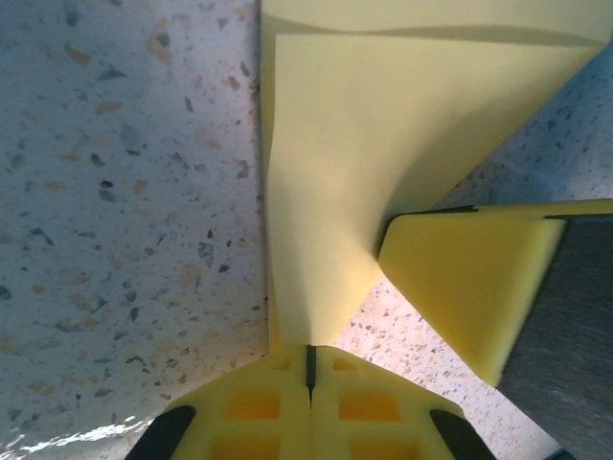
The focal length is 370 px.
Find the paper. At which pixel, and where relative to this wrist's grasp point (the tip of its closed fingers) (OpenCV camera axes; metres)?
(383, 134), offset (0.017, -0.056, -0.007)

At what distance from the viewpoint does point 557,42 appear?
0.109 m

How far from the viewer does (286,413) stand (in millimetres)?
62

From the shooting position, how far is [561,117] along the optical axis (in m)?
0.126

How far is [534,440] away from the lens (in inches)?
10.56

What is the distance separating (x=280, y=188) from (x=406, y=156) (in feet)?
0.116

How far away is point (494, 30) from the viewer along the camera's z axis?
0.308 feet

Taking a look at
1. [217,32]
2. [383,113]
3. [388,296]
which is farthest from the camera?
[388,296]

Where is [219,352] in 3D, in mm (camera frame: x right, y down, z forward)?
(-20, 29, 87)

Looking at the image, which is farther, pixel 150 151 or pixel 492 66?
pixel 492 66

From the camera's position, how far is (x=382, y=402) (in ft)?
0.232

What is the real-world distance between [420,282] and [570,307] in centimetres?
2.9

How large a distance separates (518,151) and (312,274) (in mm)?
82

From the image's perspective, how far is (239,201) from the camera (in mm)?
75

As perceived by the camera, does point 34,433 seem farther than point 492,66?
No

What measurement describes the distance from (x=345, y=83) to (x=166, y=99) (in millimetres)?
36

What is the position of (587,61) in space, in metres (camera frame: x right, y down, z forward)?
(0.090, -0.054, 0.118)

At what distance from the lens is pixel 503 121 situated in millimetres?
109
